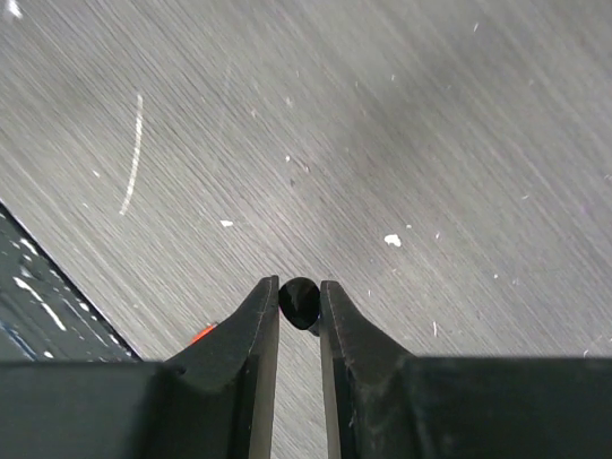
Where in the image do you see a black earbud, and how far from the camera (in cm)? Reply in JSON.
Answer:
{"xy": [299, 305], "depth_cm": 14.3}

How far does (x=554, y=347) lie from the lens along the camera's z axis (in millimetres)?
280

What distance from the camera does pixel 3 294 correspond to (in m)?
0.314

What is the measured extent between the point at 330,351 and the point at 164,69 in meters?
0.242

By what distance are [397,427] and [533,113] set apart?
0.265 meters

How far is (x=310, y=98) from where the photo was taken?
0.268 meters

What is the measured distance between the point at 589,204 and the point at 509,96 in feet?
0.263

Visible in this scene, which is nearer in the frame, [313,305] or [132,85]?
[313,305]

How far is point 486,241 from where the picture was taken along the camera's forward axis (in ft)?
0.893

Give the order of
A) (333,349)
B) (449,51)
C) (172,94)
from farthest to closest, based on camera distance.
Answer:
(172,94) > (449,51) > (333,349)

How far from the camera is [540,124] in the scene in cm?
25.6

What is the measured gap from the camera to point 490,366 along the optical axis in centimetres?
3.3

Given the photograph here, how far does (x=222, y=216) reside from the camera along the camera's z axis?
0.287 meters

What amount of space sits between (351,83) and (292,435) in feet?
0.790

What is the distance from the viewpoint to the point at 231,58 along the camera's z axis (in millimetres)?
268

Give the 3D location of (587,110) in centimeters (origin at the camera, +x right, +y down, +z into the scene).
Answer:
(16.1, -6.8, 25.2)

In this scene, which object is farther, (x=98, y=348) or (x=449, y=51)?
(x=98, y=348)

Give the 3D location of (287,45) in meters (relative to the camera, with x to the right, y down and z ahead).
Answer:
(-0.011, -0.109, 0.263)
